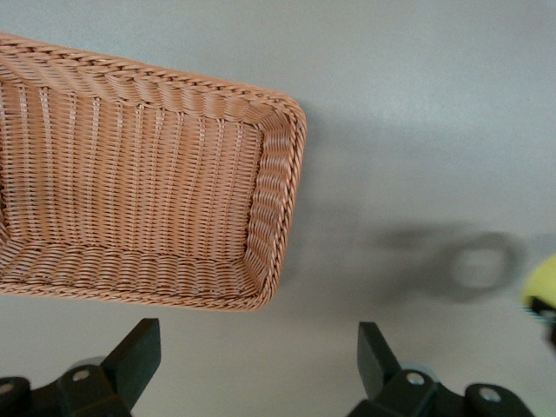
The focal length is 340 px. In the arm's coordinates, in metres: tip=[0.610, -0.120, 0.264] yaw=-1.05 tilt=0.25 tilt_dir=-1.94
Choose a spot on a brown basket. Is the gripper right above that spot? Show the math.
Brown basket: at (149, 180)
Spot straight below the gripper: (237, 205)
Offset right in the picture ≈ -0.098 m
Offset up in the picture ≈ 0.036 m
Picture right, in the arm's axes = (cos(yaw), sin(yaw)) = (cos(-1.05), sin(-1.05)) = (0.498, -0.867)
Picture up, in the arm's axes = (-sin(yaw), cos(yaw)) = (0.867, 0.498)
Move = offset right × picture right + offset up × picture up = -0.098 × (0.498, -0.867) + 0.036 × (0.867, 0.498) = (-0.018, 0.103) m
Goal = tip + move = (0.610, -0.120) + (-0.018, 0.103) = (0.592, -0.017) m
Distance to move = √((-0.018)² + 0.103²) = 0.105 m
Lined up (within 0.02 m)? 0.105 ≥ 0.02, so no
